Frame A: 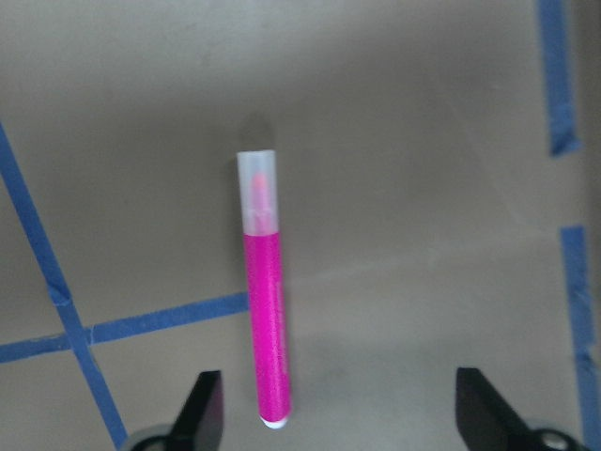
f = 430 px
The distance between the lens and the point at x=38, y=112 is 21.1 cm.
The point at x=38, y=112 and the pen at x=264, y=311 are 14.8 cm apart.
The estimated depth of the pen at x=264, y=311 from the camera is 22.2 cm.
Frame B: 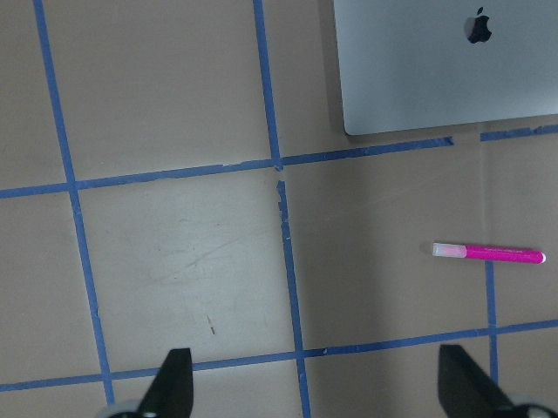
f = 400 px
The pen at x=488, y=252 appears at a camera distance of 47.8 cm.
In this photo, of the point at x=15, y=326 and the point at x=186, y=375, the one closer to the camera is the point at x=186, y=375.
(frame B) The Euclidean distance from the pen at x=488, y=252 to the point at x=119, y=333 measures 45.5 cm.
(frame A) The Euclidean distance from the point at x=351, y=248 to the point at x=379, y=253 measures 1.4 cm.
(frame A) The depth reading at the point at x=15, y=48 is 20.4 cm.
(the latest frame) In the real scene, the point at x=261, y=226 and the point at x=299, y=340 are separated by 15.1 cm, point to point.
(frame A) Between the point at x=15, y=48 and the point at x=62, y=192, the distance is 7.0 cm.
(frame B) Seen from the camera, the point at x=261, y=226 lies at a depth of 47.6 cm.
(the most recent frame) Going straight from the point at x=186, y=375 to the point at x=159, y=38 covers 40.7 cm.
